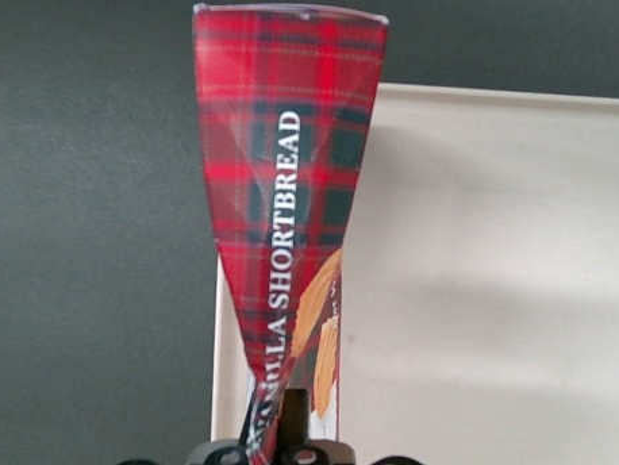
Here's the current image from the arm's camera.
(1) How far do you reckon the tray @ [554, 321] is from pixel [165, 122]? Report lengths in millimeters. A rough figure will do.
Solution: 227
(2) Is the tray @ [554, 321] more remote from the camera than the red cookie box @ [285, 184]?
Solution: yes
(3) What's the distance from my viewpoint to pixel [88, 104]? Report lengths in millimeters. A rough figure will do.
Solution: 268
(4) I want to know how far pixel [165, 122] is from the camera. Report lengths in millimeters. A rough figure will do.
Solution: 269
